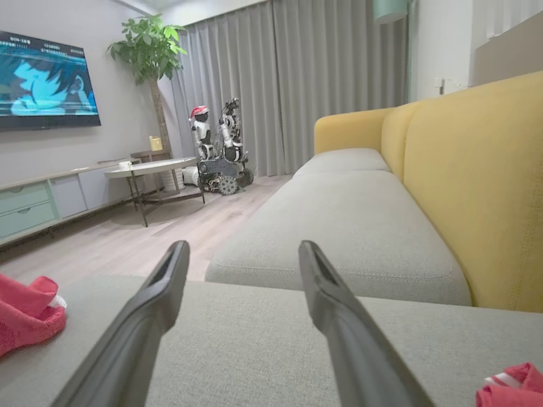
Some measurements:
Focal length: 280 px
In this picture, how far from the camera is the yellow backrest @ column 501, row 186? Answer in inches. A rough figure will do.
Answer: The camera is 19 in from the yellow backrest @ column 501, row 186.
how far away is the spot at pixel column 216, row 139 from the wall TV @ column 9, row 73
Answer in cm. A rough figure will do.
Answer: approx 226 cm
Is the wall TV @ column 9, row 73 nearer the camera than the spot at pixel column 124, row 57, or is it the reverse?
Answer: I'd say the wall TV @ column 9, row 73.
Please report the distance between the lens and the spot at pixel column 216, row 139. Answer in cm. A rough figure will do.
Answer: Its depth is about 380 cm.
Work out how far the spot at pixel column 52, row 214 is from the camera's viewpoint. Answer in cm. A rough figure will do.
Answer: It's about 189 cm away.
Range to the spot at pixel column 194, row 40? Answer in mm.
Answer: That's 3653 mm.
